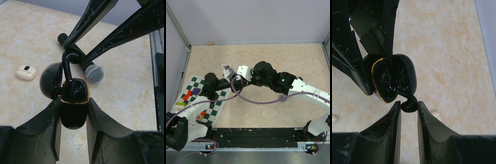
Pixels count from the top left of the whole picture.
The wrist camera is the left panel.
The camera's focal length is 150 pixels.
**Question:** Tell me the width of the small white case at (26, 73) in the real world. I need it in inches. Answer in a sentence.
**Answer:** A gripper closing on the small white case at (26, 73) needs an opening of about 2.1 in.

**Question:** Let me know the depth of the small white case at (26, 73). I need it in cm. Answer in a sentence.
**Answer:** From the lens, the small white case at (26, 73) is about 40.9 cm away.

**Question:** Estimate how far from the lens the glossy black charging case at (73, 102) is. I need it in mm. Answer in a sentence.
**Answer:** The distance from the camera to the glossy black charging case at (73, 102) is 104 mm.

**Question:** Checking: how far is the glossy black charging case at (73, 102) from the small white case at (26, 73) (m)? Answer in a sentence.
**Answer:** Going straight from the glossy black charging case at (73, 102) to the small white case at (26, 73) covers 0.334 m.

